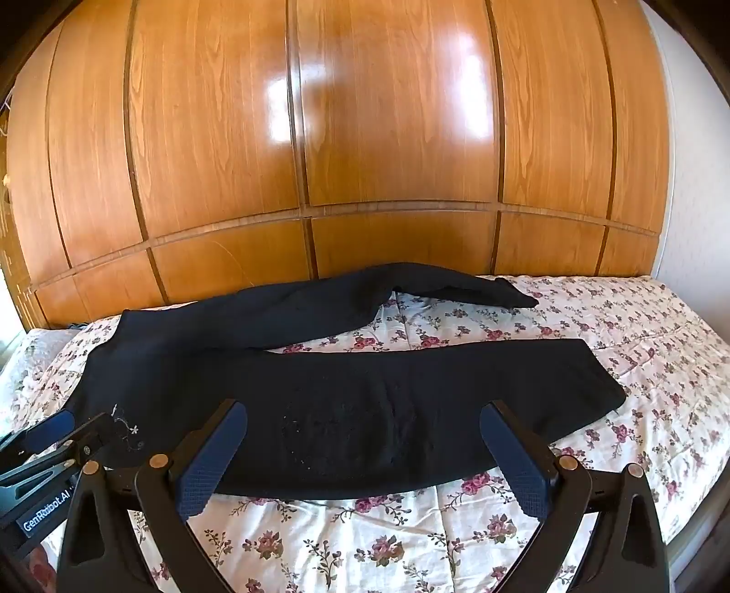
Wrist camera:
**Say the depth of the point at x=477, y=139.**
Depth: 424 mm.

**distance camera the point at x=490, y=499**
About 186 mm.

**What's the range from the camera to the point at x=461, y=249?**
Roughly 553 mm.

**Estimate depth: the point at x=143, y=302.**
566 mm or so.

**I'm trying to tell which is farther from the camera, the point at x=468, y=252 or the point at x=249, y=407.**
I'd go with the point at x=468, y=252.

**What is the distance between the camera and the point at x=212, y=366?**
Around 347 mm.

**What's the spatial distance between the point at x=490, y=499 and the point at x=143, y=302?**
Around 803 mm, point to point.

